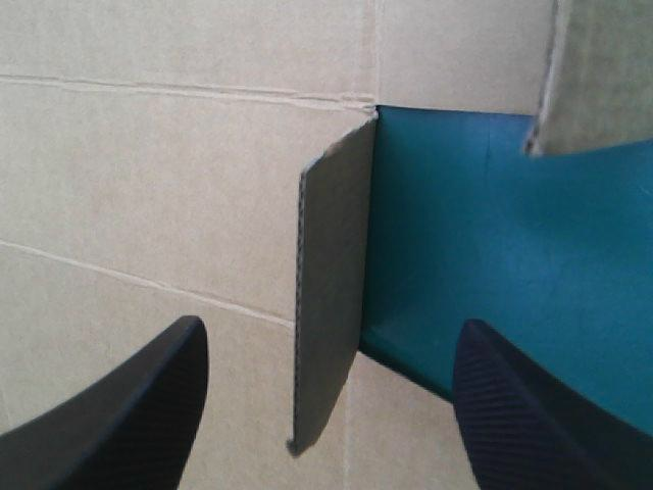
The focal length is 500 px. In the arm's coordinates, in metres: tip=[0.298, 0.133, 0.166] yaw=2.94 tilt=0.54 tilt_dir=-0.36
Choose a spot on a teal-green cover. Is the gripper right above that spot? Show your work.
Teal-green cover: at (497, 235)
Spot straight below the gripper: (438, 256)
Error right in the picture ≈ 0.020 m
Error up in the picture ≈ 0.011 m
Picture right, in the arm's axes = (cos(yaw), sin(yaw)) = (cos(2.94), sin(2.94)) = (-0.980, 0.200)
Picture up, in the arm's axes = (-sin(yaw), cos(yaw)) = (-0.200, -0.980)
Move = error right · picture right + error up · picture up = 0.020 · (-0.980, 0.200) + 0.011 · (-0.200, -0.980) = (-0.022, -0.007) m
Target = tip + move = (0.298, 0.133) + (-0.022, -0.007) = (0.276, 0.126) m
Distance to move = √((-0.022)² + (-0.007)²) = 0.023 m
Lined up (within 0.02 m)? 0.023 ≥ 0.02, so no
